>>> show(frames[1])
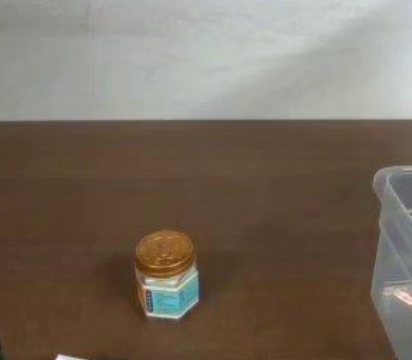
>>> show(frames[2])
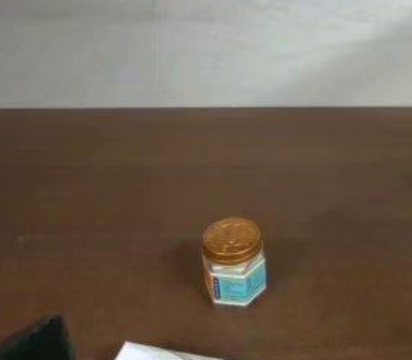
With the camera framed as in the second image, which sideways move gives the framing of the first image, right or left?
right

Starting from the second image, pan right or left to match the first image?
right

